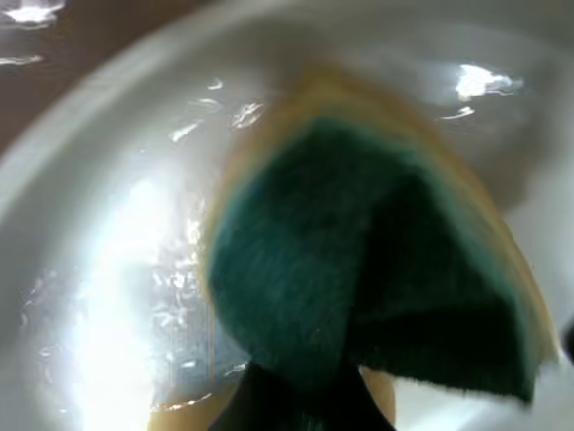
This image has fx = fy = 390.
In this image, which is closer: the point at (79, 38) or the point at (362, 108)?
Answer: The point at (79, 38).
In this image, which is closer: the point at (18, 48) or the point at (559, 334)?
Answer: The point at (18, 48).
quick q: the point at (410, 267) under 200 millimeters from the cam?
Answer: Yes.
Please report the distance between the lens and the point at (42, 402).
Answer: 99 millimeters.
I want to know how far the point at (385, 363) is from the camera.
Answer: 87 millimeters.
